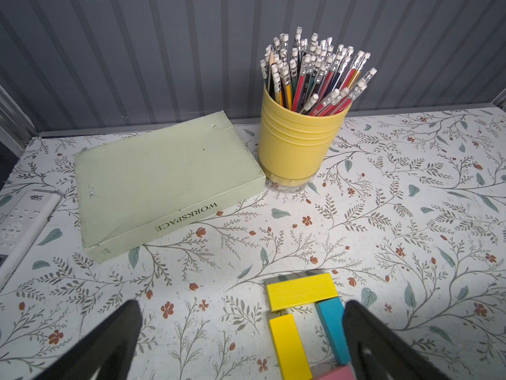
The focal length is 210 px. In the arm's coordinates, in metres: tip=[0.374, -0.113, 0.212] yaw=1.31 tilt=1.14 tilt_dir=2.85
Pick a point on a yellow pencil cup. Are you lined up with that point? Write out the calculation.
Yellow pencil cup: pixel (295, 148)
Where the gripper would land if it went straight down: (231, 346)
Offset right in the image: about 0.079 m
Offset up in the image: about 0.199 m
Image right, in the arm's axes = (cos(yaw), sin(yaw)) = (cos(1.31), sin(1.31)) = (0.258, 0.966)
Image up, in the arm's axes = (-sin(yaw), cos(yaw)) = (-0.966, 0.258)
Move = offset right * image right + offset up * image up = 0.079 * (0.258, 0.966) + 0.199 * (-0.966, 0.258) = (-0.172, 0.128) m
Target = tip + move = (0.374, -0.113) + (-0.172, 0.128) = (0.202, 0.015) m
Length of the move = sqrt((-0.172)^2 + 0.128^2) = 0.214 m
Lined up (within 0.02 m)? 0.214 >= 0.02, so no
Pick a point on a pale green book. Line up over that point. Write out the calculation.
Pale green book: pixel (161, 177)
Where the gripper would land if it went straight down: (231, 346)
Offset right in the image: about -0.117 m
Offset up in the image: about 0.202 m
Image right, in the arm's axes = (cos(yaw), sin(yaw)) = (cos(1.31), sin(1.31)) = (0.258, 0.966)
Image up, in the arm's axes = (-sin(yaw), cos(yaw)) = (-0.966, 0.258)
Move = offset right * image right + offset up * image up = -0.117 * (0.258, 0.966) + 0.202 * (-0.966, 0.258) = (-0.225, -0.061) m
Target = tip + move = (0.374, -0.113) + (-0.225, -0.061) = (0.149, -0.174) m
Length of the move = sqrt((-0.225)^2 + (-0.061)^2) = 0.233 m
Lined up before moving (within 0.02 m)? 0.233 >= 0.02, so no
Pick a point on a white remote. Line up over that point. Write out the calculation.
White remote: pixel (9, 236)
Where the gripper would land if it went straight down: (231, 346)
Offset right in the image: about -0.316 m
Offset up in the image: about 0.117 m
Image right, in the arm's axes = (cos(yaw), sin(yaw)) = (cos(1.31), sin(1.31)) = (0.258, 0.966)
Image up, in the arm's axes = (-sin(yaw), cos(yaw)) = (-0.966, 0.258)
Move = offset right * image right + offset up * image up = -0.316 * (0.258, 0.966) + 0.117 * (-0.966, 0.258) = (-0.195, -0.275) m
Target = tip + move = (0.374, -0.113) + (-0.195, -0.275) = (0.179, -0.388) m
Length of the move = sqrt((-0.195)^2 + (-0.275)^2) = 0.337 m
Lined up before moving (within 0.02 m)? 0.337 >= 0.02, so no
